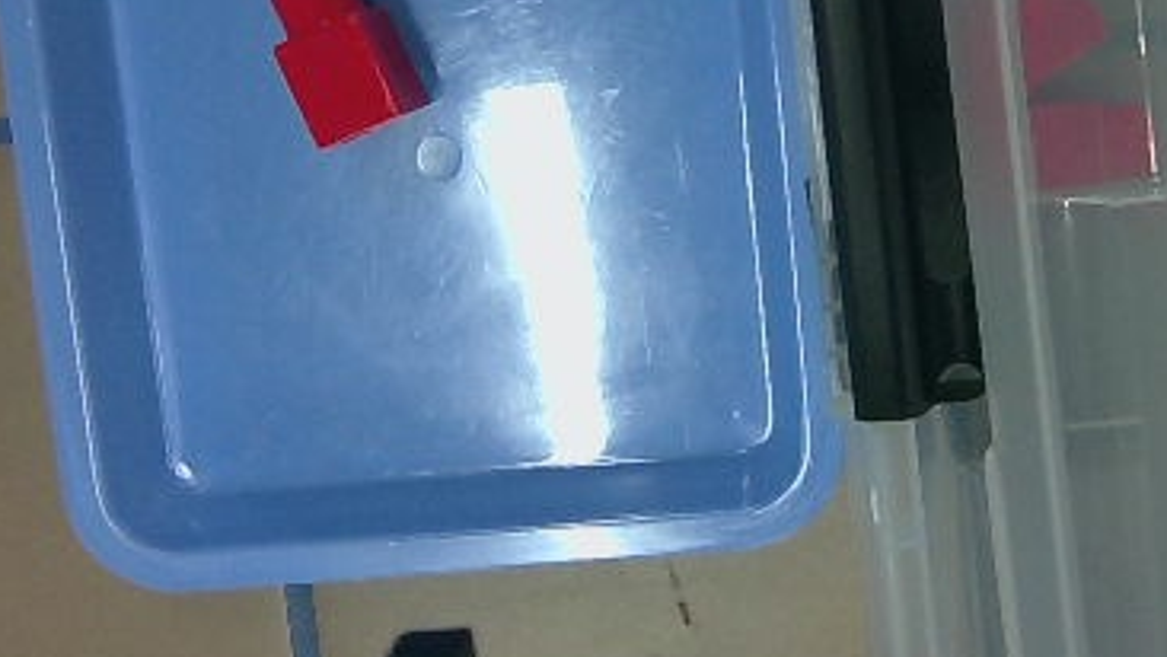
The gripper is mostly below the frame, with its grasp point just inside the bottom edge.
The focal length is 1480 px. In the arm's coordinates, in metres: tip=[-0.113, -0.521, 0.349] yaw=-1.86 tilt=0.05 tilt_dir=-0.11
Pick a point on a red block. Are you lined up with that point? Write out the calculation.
Red block: pixel (345, 68)
Where the gripper would land: (873, 325)
Gap right in the image ~ -0.166 m
Gap up in the image ~ 0.057 m
Image right, in the arm's axes = (cos(yaw), sin(yaw)) = (cos(-1.86), sin(-1.86)) = (-0.285, -0.958)
Image up, in the arm's axes = (-sin(yaw), cos(yaw)) = (0.958, -0.285)
Move = gap right * image right + gap up * image up = -0.166 * (-0.285, -0.958) + 0.057 * (0.958, -0.285) = (0.102, 0.143) m
New position = tip + move = (-0.113, -0.521) + (0.102, 0.143) = (-0.011, -0.378) m
Length of the move = sqrt(0.102**2 + 0.143**2) = 0.176 m
Lined up (within 0.02 m)? 0.176 >= 0.02, so no
